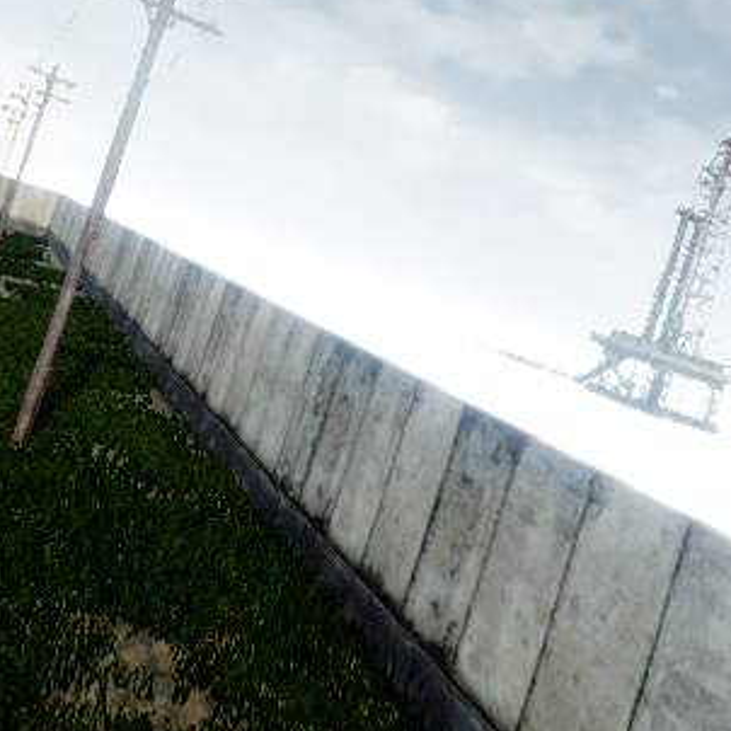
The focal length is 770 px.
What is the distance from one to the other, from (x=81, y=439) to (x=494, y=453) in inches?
370

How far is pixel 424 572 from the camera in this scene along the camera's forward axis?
10479 millimetres

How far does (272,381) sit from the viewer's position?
1604 cm

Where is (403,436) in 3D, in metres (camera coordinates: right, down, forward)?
(0.56, 0.96, 11.56)

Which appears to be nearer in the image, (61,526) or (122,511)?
(61,526)

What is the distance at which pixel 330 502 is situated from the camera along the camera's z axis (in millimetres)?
12943

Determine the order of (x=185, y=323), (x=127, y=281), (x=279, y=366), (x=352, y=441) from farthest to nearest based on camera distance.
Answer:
(x=127, y=281) > (x=185, y=323) > (x=279, y=366) > (x=352, y=441)

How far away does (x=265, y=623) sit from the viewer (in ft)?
35.1

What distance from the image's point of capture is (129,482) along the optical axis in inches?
575

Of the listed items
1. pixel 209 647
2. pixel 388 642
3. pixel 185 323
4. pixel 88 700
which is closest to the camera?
pixel 88 700

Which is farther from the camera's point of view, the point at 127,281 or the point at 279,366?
the point at 127,281

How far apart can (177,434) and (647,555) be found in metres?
12.4

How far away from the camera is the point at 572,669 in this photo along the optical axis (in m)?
8.14

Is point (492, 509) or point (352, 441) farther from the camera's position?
point (352, 441)

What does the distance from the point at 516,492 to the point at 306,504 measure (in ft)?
17.1

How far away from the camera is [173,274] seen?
24.6 metres

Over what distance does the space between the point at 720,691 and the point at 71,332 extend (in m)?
22.8

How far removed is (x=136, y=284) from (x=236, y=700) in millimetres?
21644

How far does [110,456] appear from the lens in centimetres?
1604

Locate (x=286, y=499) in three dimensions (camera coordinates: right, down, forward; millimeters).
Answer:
(-1371, 2267, 14218)

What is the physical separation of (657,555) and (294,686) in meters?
4.49

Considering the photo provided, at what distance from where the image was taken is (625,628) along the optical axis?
7.69m

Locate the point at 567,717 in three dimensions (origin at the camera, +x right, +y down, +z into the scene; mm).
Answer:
(1988, 3360, 8092)
